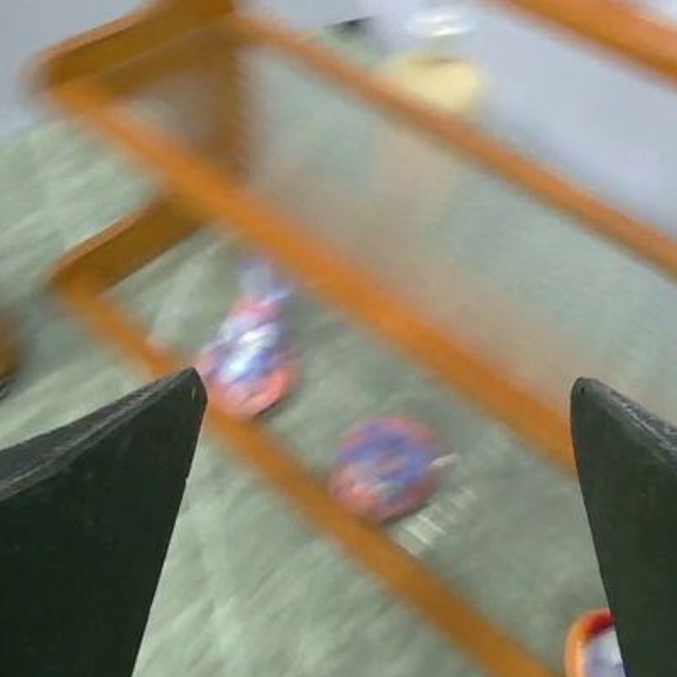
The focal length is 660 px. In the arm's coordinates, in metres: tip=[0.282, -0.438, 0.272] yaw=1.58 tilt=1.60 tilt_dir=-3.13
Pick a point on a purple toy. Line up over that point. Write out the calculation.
Purple toy: at (382, 468)
Spot straight below the gripper: (339, 665)
Error right in the picture: about 0.014 m
Error up in the picture: about 0.082 m
Picture right, in the arm's axes = (cos(yaw), sin(yaw)) = (cos(1.58), sin(1.58)) = (-0.009, 1.000)
Picture up, in the arm's axes = (-sin(yaw), cos(yaw)) = (-1.000, -0.009)
Move = error right * picture right + error up * picture up = 0.014 * (-0.009, 1.000) + 0.082 * (-1.000, -0.009) = (-0.082, 0.013) m
New position = tip + move = (0.282, -0.438) + (-0.082, 0.013) = (0.200, -0.425) m
Distance to move = sqrt((-0.082)^2 + 0.013^2) = 0.083 m
Lined up already (within 0.02 m)? 0.083 >= 0.02, so no
